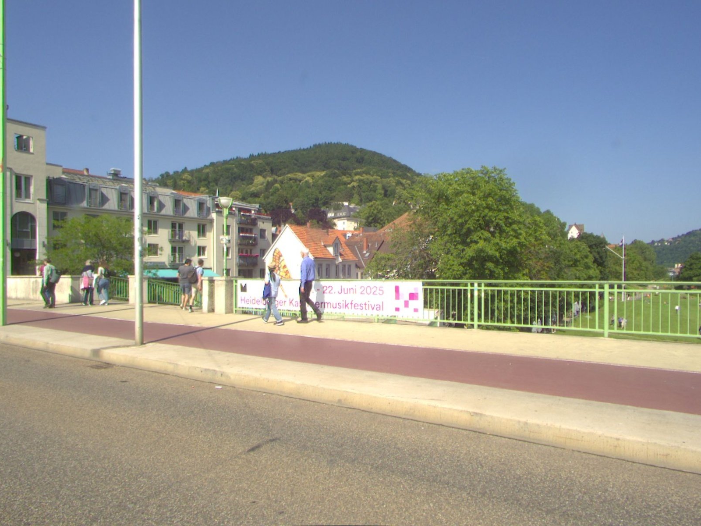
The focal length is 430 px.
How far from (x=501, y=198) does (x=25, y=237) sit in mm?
41494

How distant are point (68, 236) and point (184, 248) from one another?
53.8ft

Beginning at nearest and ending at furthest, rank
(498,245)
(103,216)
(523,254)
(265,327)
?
(265,327) → (498,245) → (523,254) → (103,216)

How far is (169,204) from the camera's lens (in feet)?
169

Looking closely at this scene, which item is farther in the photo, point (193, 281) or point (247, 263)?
point (247, 263)

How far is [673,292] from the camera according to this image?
772 centimetres

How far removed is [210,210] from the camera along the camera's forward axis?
182 ft

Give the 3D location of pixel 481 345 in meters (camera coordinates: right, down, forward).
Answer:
(2.35, 1.42, 7.74)

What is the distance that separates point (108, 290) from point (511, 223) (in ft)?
85.7

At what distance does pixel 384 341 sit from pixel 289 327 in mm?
2790

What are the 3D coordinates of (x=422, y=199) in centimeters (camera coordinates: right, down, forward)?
(576, -486, 3469)

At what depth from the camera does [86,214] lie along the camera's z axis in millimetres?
38948

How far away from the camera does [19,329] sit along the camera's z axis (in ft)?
33.1

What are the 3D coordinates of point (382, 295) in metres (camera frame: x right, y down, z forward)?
(0.80, 0.77, 10.63)

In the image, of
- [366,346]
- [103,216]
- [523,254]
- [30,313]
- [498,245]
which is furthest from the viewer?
[103,216]

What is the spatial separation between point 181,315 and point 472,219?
20820 mm

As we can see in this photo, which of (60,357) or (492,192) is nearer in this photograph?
(60,357)

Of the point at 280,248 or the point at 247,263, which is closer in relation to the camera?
the point at 280,248

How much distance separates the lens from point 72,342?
8.27 m

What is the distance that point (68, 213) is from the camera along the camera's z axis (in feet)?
141

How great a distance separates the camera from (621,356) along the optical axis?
22.1 ft

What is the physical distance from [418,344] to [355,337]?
4.71 feet

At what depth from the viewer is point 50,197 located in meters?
41.9
